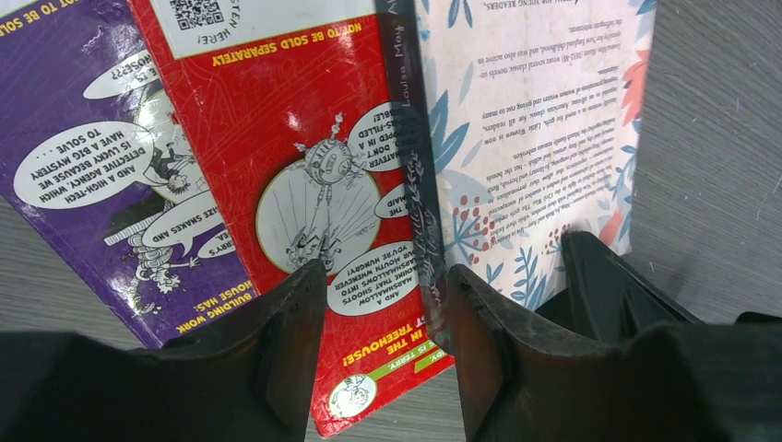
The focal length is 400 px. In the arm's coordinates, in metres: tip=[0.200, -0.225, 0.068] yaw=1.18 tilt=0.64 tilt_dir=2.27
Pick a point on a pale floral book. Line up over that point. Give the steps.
Pale floral book: pixel (533, 63)
Where the gripper would land: (375, 259)
Gap right in the image ≈ 0.056 m
Gap up in the image ≈ 0.074 m
Image right, in the arm's axes = (cos(yaw), sin(yaw)) = (cos(1.18), sin(1.18)) = (0.381, 0.925)
Image up, in the arm's axes = (-sin(yaw), cos(yaw)) = (-0.925, 0.381)
Move = gap right × image right + gap up × image up = 0.056 × (0.381, 0.925) + 0.074 × (-0.925, 0.381) = (-0.047, 0.080) m
New position = tip + move = (0.200, -0.225) + (-0.047, 0.080) = (0.153, -0.145) m
Length of the move = √((-0.047)² + 0.080²) = 0.093 m
Lined up before moving (within 0.02 m)? 0.093 ≥ 0.02, so no
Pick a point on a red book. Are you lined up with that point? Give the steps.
Red book: pixel (272, 66)
Where the gripper would land: (375, 259)
Gap right in the image ≈ -0.034 m
Gap up in the image ≈ 0.072 m
Image right, in the arm's axes = (cos(yaw), sin(yaw)) = (cos(1.18), sin(1.18)) = (0.381, 0.925)
Image up, in the arm's axes = (-sin(yaw), cos(yaw)) = (-0.925, 0.381)
Move = gap right × image right + gap up × image up = -0.034 × (0.381, 0.925) + 0.072 × (-0.925, 0.381) = (-0.080, -0.004) m
New position = tip + move = (0.200, -0.225) + (-0.080, -0.004) = (0.120, -0.229) m
Length of the move = √((-0.080)² + (-0.004)²) = 0.080 m
Lined up (within 0.02 m)? 0.080 ≥ 0.02, so no
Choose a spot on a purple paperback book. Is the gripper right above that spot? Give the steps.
Purple paperback book: pixel (104, 184)
Where the gripper would land: (375, 259)
Gap right in the image ≈ -0.095 m
Gap up in the image ≈ 0.032 m
Image right, in the arm's axes = (cos(yaw), sin(yaw)) = (cos(1.18), sin(1.18)) = (0.381, 0.925)
Image up, in the arm's axes = (-sin(yaw), cos(yaw)) = (-0.925, 0.381)
Move = gap right × image right + gap up × image up = -0.095 × (0.381, 0.925) + 0.032 × (-0.925, 0.381) = (-0.066, -0.076) m
New position = tip + move = (0.200, -0.225) + (-0.066, -0.076) = (0.134, -0.301) m
Length of the move = √((-0.066)² + (-0.076)²) = 0.101 m
Lined up (within 0.02 m)? 0.101 ≥ 0.02, so no
